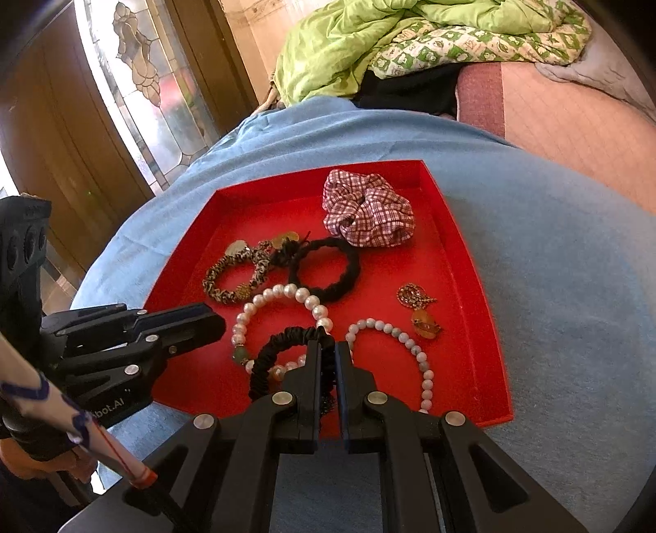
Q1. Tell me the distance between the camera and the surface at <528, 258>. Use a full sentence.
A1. The distance between the lens and the surface at <528, 258> is 16 cm.

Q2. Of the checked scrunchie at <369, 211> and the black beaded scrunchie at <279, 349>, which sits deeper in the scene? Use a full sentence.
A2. As for the checked scrunchie at <369, 211> and the black beaded scrunchie at <279, 349>, the farther away is the checked scrunchie.

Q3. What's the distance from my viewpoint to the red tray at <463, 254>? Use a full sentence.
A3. The z-distance from the camera to the red tray at <463, 254> is 14 cm.

